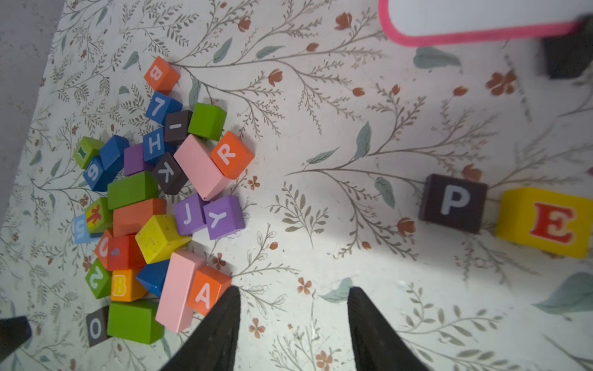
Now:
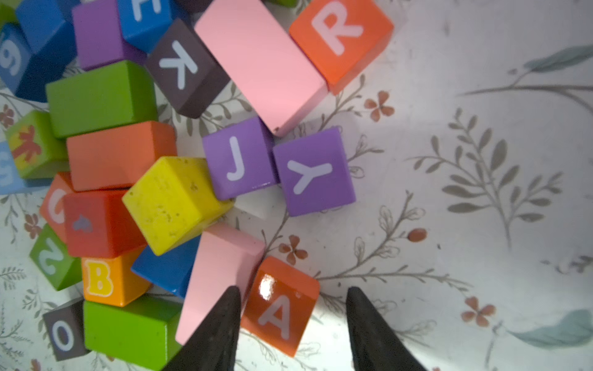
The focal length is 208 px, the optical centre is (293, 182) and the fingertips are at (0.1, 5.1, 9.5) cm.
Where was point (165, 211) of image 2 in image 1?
[152, 241]
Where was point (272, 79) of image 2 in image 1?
[202, 176]
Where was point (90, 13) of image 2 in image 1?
[131, 150]
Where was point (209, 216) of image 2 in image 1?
[174, 243]
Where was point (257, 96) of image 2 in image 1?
[196, 183]
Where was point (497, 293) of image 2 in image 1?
[311, 273]
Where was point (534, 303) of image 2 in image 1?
[327, 277]
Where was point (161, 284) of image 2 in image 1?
[149, 284]
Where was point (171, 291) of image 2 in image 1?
[154, 289]
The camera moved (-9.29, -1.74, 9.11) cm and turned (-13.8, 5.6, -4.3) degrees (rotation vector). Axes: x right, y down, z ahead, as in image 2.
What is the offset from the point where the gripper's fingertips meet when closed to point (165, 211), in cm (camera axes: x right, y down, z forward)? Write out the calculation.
Same point in image 1: (152, 241)
Lens distortion: small
Without the rotation = (152, 241) rotated by (13.8, -5.6, 4.3) degrees = (123, 180)
Shift in x = 123 − 165 = -42 px
Pixels from centre = 123 − 293 = -170 px
Depth = (focal length × move right − pixels from centre × move ahead) / shift = (208 × (-9.29) − (-170) × 9.11) / (-42) = (-1932.32 − (-1548.7)) / (-42) = -383.62 / (-42) = 9.1 cm
Right of the camera = (x − centre x) × depth / focal length = (165 − 293) × 9.1 / 208 = -5.6 cm
Down from the camera = (y − centre y) × depth / focal length = (211 − 182) × 9.1 / 208 = 1.3 cm
Offset = (right, down, depth) − fingertips = (-5.6, 1.3, 9.1) − (0.1, 5.1, 9.5) = (-5.7, -3.8, -0.4) cm
Would closing now pinch that exact spot? no
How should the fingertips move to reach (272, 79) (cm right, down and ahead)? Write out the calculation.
Same point in image 1: (202, 176)
Lens distortion: small
Without the rotation = (202, 176) rotated by (13.8, -5.6, 4.3) degrees = (175, 114)
Shift in x = 175 − 272 = -97 px
Pixels from centre = 175 − 293 = -118 px
Depth = (focal length × move right − pixels from centre × move ahead) / shift = (208 × (-9.29) − (-118) × 9.11) / (-97) = (-1932.32 − (-1074.98)) / (-97) = -857.34 / (-97) = 8.8 cm
Right of the camera ≈ -0.9 cm
Down from the camera ≈ -4.1 cm
Offset = (right, down, depth) − fingertips = (-0.9, -4.1, 8.8) − (0.1, 5.1, 9.5) = (-1.0, -9.2, -0.7) cm
Would closing now pinch that exact spot? no
